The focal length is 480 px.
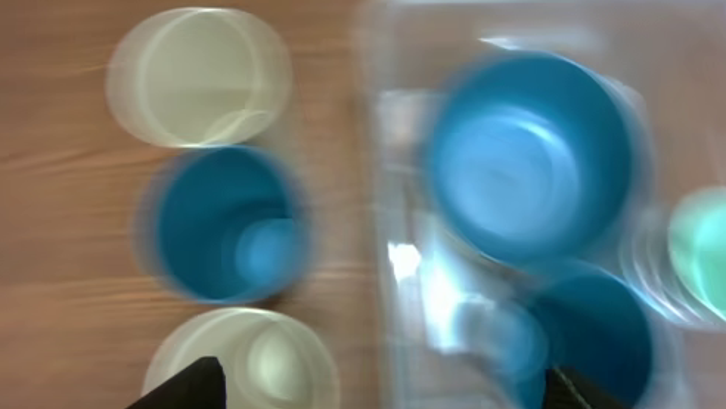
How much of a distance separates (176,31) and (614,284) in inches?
12.90

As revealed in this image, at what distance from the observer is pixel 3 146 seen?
0.46 m

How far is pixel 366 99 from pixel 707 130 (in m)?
0.33

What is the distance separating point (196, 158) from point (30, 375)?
0.29m

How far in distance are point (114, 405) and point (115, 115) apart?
26.1cm

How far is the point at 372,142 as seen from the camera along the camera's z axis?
453mm

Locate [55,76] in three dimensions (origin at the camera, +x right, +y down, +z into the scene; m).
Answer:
(-0.296, -0.124, 0.476)

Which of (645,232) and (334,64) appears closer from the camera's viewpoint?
(645,232)

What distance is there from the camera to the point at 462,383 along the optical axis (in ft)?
1.32

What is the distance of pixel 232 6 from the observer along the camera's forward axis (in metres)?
0.49

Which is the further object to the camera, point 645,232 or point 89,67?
point 89,67

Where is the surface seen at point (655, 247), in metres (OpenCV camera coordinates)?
(0.196, 0.029, 0.308)

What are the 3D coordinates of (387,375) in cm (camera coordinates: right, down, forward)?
(2.1, 14.7, 40.8)

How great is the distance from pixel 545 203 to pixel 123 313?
37.8 centimetres

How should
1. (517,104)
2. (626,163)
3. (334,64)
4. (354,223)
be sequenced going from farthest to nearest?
(334,64) > (354,223) > (517,104) > (626,163)

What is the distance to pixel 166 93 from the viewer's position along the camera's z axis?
32.2cm

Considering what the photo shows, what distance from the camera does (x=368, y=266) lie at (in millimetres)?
428

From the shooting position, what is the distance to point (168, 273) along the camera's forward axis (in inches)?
10.77

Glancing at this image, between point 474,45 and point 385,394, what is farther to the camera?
point 385,394

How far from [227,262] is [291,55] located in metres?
0.21

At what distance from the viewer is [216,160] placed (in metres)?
0.29

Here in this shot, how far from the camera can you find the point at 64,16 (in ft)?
1.61

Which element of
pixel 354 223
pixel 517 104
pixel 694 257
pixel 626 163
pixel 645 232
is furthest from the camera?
pixel 354 223
